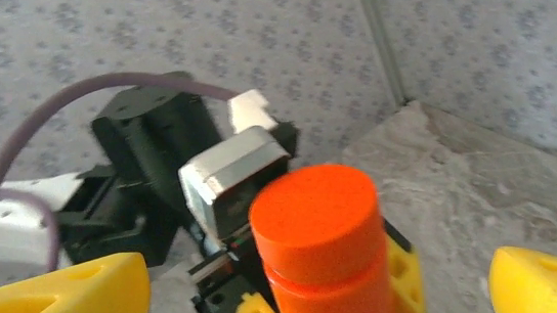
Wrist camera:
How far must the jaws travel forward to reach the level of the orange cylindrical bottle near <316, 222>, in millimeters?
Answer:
Something like 40 millimeters.
